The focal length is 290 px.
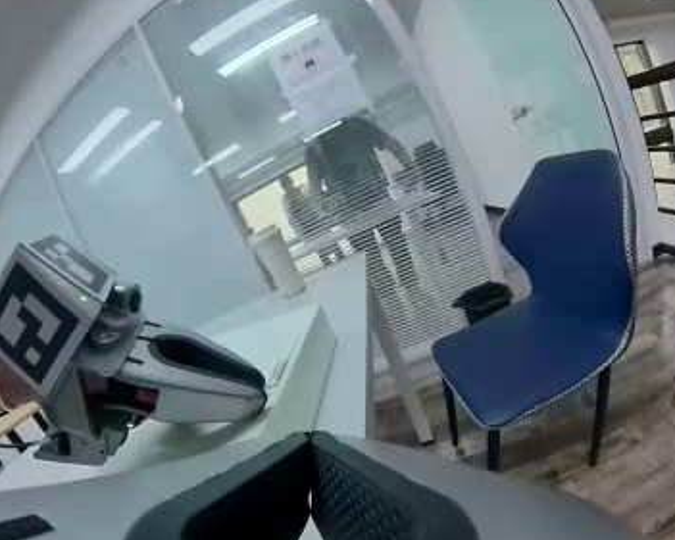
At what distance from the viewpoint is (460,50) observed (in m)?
1.983

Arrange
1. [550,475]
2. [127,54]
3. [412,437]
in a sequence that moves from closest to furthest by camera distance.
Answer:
[550,475], [412,437], [127,54]

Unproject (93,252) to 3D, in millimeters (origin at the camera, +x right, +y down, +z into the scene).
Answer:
(-1564, -137, 1516)

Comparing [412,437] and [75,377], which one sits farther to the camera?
[412,437]

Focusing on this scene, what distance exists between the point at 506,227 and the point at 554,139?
1076 mm

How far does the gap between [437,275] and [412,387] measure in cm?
62.5

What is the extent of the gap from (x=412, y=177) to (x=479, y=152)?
1.545 metres

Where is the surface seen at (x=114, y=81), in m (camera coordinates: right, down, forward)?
(-1.212, -1.086, 1.217)

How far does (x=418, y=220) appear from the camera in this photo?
4.399 ft

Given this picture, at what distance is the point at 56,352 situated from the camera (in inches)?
4.36

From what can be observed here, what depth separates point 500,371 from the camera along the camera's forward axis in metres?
0.620

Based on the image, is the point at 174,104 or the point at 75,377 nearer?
the point at 75,377

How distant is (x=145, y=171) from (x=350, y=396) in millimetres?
1650

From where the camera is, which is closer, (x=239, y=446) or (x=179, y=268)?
(x=239, y=446)

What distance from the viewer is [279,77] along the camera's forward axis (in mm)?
1199

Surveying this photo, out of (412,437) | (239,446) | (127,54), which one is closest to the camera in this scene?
(239,446)

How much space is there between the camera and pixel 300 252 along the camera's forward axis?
4.662 ft

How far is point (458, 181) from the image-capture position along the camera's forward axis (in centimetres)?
126.2

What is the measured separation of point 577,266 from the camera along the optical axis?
58.5 centimetres

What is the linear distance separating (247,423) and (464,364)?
67.0cm

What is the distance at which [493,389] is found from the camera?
583 mm

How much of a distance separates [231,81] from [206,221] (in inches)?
27.77

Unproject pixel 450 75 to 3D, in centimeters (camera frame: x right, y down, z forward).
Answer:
(102.0, -172.2, 228.5)
